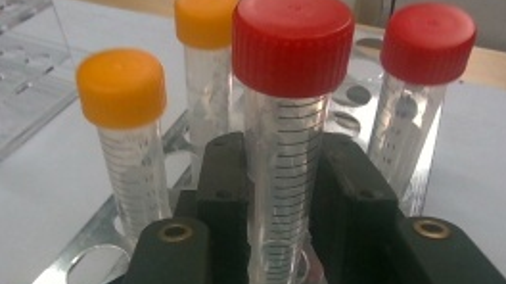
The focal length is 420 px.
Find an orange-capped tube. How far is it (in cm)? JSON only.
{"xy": [121, 73], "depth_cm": 9.8}
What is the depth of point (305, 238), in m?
0.099
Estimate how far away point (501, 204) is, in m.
0.240
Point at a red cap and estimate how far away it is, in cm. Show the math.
Position in the image: (292, 23)
Opposite edges: (232, 43), (351, 43)
Span in the image = 351 - 232 = 119 px
True span ~ 1.8 cm
Distance from the camera = focal length * true span / span in the image = 420 * 1.8 / 119 = 6.4 cm
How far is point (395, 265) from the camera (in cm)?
7.3
